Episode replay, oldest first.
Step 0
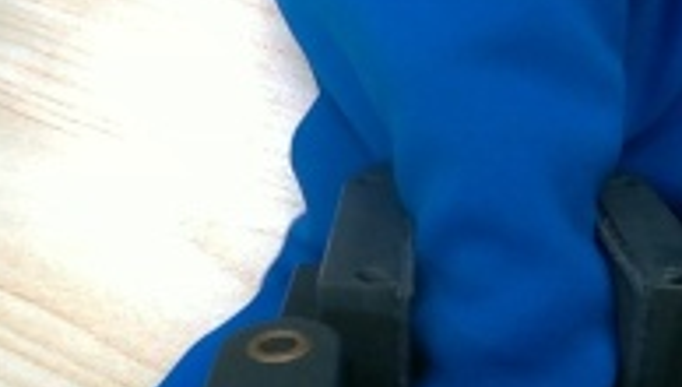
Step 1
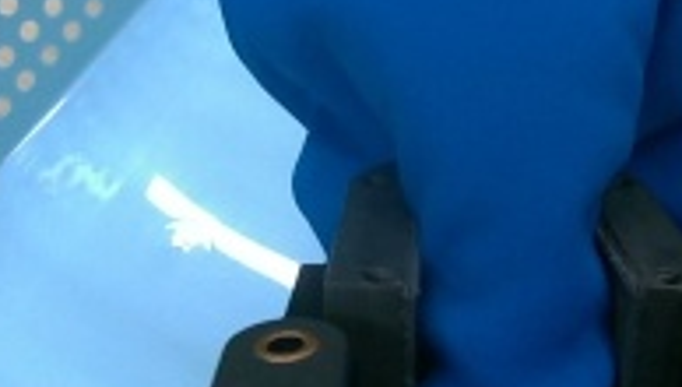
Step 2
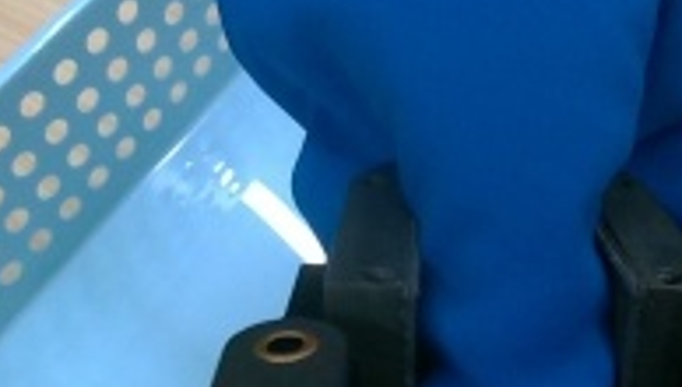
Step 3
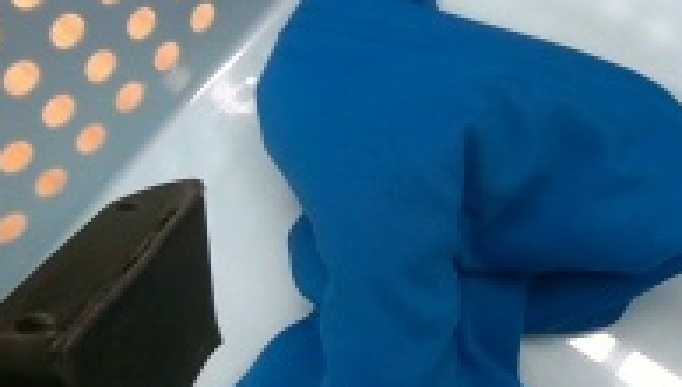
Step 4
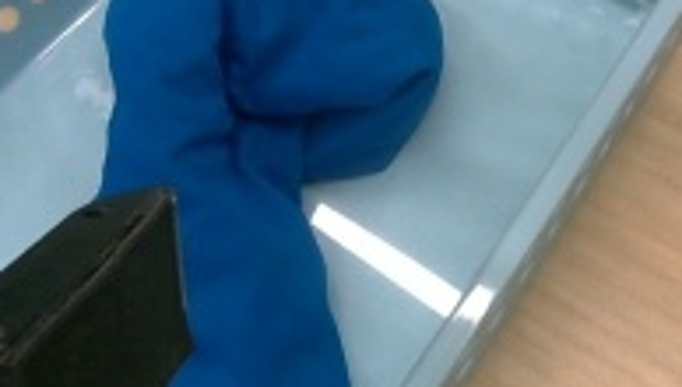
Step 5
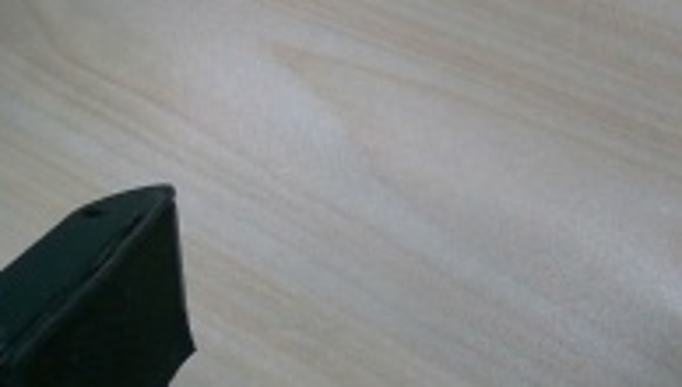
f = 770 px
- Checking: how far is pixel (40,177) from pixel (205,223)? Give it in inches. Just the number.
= 1.5
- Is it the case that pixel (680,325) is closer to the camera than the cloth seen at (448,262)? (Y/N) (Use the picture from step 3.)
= N
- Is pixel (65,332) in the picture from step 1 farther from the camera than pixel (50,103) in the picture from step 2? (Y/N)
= Y
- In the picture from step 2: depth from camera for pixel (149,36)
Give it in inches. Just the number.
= 11.0
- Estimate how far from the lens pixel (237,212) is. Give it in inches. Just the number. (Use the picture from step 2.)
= 11.8
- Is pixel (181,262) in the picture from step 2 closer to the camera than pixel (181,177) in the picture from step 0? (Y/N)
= N
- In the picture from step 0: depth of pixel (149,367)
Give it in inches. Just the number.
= 4.9
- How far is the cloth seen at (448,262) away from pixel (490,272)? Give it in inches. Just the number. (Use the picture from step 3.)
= 1.3
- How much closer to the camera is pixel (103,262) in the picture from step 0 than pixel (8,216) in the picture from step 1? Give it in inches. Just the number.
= 7.6
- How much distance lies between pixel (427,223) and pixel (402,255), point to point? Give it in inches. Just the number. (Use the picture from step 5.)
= 0.3
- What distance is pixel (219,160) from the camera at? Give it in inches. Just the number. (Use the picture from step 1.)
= 12.7
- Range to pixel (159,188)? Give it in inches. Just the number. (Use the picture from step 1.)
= 12.6
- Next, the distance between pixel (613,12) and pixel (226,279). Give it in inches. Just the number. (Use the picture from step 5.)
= 3.6
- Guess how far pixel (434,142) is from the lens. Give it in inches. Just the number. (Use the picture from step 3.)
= 5.7
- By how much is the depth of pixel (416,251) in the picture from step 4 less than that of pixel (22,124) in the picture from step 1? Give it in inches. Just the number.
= 4.4
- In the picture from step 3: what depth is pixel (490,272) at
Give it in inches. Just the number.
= 6.8
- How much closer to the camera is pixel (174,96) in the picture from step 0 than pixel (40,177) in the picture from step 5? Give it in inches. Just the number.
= 0.9
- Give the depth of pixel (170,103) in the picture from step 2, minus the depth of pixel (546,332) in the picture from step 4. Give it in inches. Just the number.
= 3.7
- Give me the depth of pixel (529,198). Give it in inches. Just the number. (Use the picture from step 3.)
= 6.1
